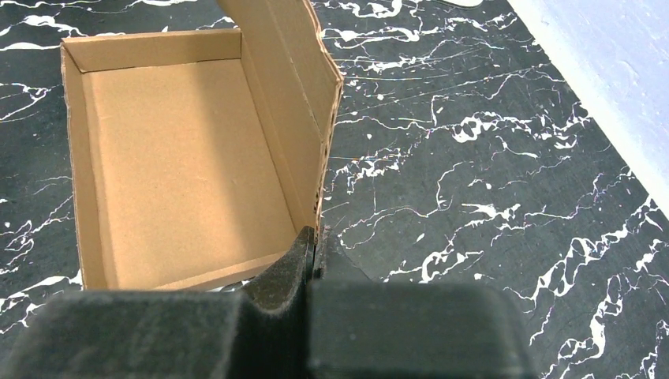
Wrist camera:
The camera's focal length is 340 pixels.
1. For this image, determine the depth of the surface at column 269, row 62.
About 21.3 cm.
2. Please determine how far apart the open tray at column 182, row 158 and the surface at column 76, row 220 are.
About 8.0 cm.
3. If you measured from the camera, would the open tray at column 182, row 158 or the surface at column 603, row 154 be closer?
The open tray at column 182, row 158.
4. The surface at column 7, row 202 is how far from the camera?
About 22.7 cm.
